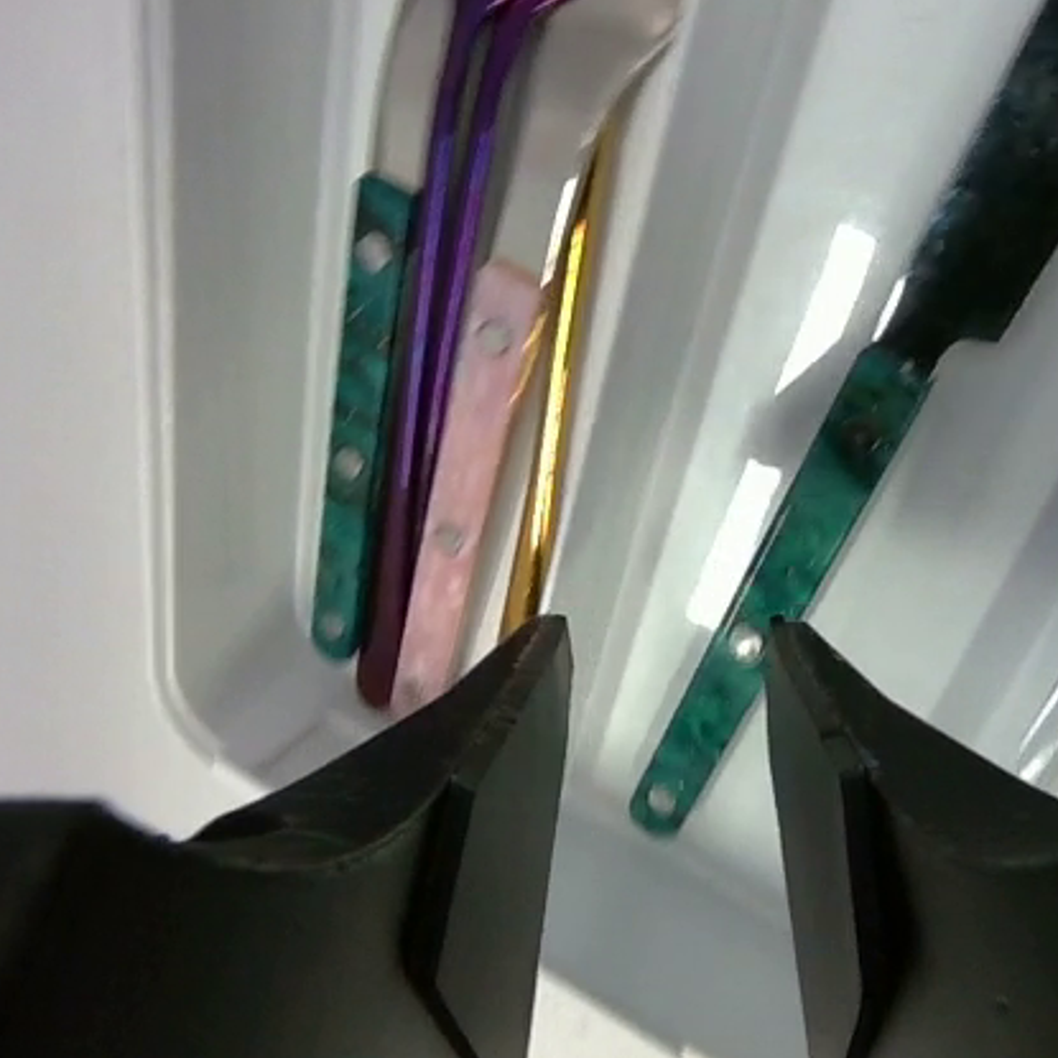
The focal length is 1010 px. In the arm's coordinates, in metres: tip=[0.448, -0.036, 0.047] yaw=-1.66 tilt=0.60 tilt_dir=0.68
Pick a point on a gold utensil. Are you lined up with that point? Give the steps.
Gold utensil: at (559, 381)
Where the gripper would land if lowered vertically: (748, 548)
Error right in the picture ≈ -0.034 m
Error up in the picture ≈ 0.027 m
Picture right, in the arm's axes = (cos(yaw), sin(yaw)) = (cos(-1.66), sin(-1.66)) = (-0.089, -0.996)
Picture up, in the arm's axes = (-sin(yaw), cos(yaw)) = (0.996, -0.089)
Move = error right × picture right + error up × picture up = -0.034 × (-0.089, -0.996) + 0.027 × (0.996, -0.089) = (0.030, 0.031) m
New position = tip + move = (0.448, -0.036) + (0.030, 0.031) = (0.478, -0.005) m
Distance to move = √(0.030² + 0.031²) = 0.043 m
Lined up (within 0.02 m)? 0.043 ≥ 0.02, so no
